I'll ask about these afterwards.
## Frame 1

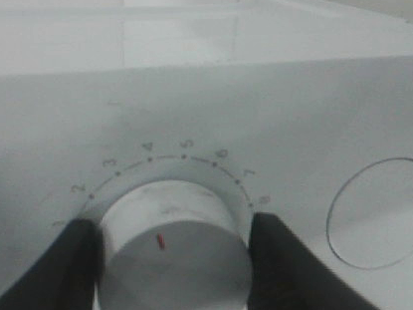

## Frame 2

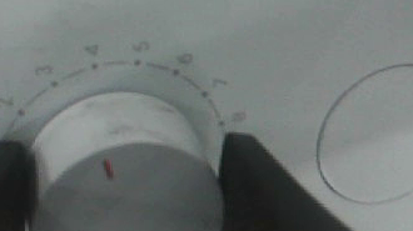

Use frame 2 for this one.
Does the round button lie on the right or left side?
right

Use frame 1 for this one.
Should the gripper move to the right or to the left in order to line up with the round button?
right

